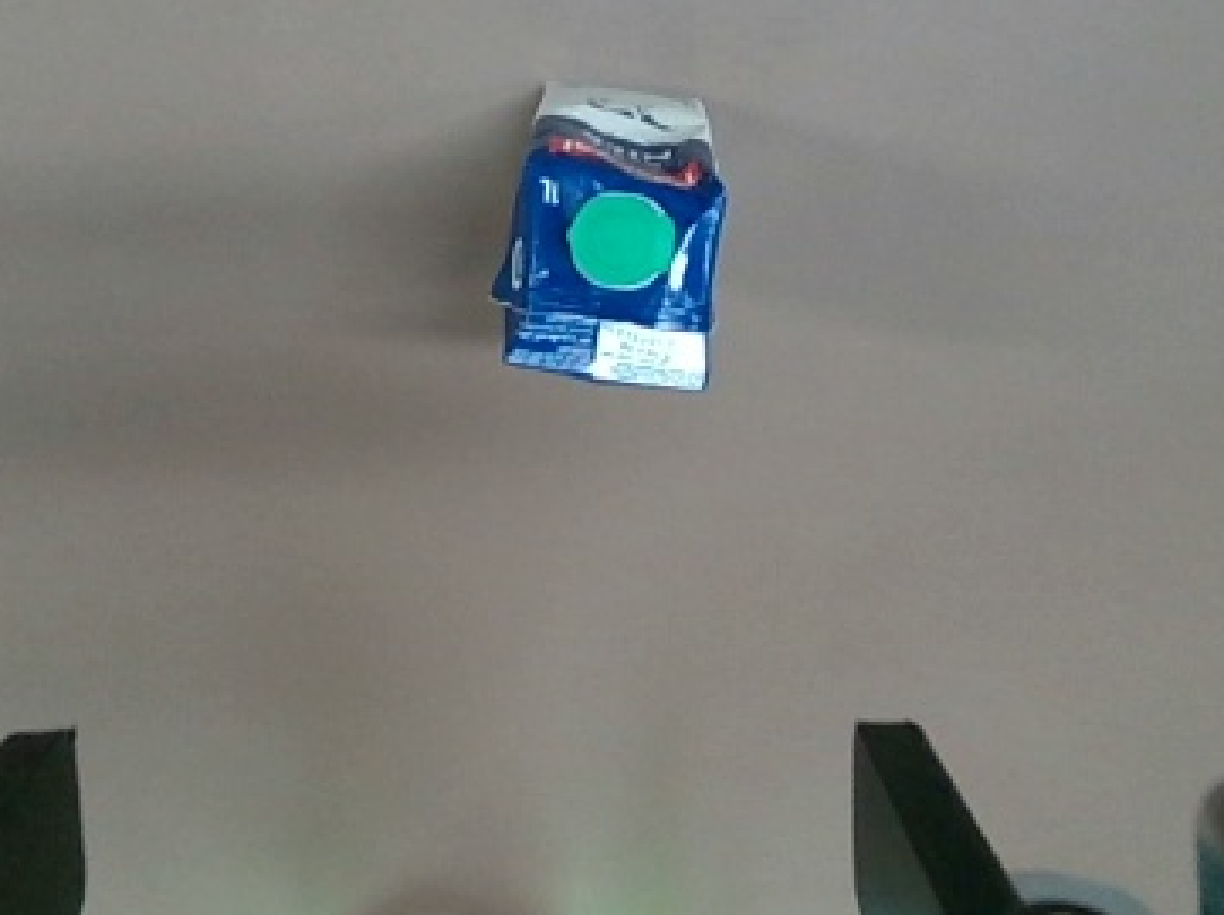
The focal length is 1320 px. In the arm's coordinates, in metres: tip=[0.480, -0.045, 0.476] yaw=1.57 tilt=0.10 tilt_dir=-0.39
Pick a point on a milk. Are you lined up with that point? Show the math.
Milk: at (612, 249)
Spot straight below the gripper: (545, 271)
Gap right in the image ≈ 0.022 m
Gap up in the image ≈ 0.009 m
Image right, in the arm's axes = (cos(yaw), sin(yaw)) = (cos(1.57), sin(1.57)) = (0.001, 1.000)
Image up, in the arm's axes = (-sin(yaw), cos(yaw)) = (-1.000, 0.001)
Move = gap right × image right + gap up × image up = 0.022 × (0.001, 1.000) + 0.009 × (-1.000, 0.001) = (-0.009, 0.022) m
New position = tip + move = (0.480, -0.045) + (-0.009, 0.022) = (0.471, -0.023) m
Length of the move = √((-0.009)² + 0.022²) = 0.024 m
Lined up (within 0.02 m)? 0.024 ≥ 0.02, so no
